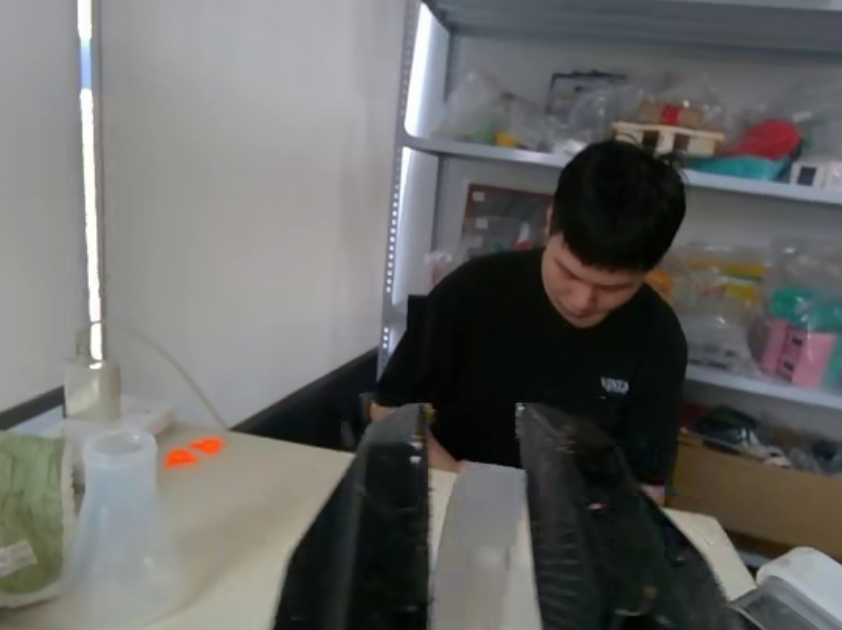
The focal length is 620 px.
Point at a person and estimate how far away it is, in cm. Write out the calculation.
Location: (603, 332)
Endpoints: (429, 293), (679, 323)
Size in pixels = √((679 - 429)² + (323 - 293)²) = 252 px
Physical size ≈ 41.5 cm
Distance from the camera = focal length × physical size / size in pixels = 620 × 41.5 / 252 = 102.1 cm
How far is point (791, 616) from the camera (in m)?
0.14
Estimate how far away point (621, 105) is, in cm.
152.1
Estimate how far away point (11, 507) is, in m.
0.47
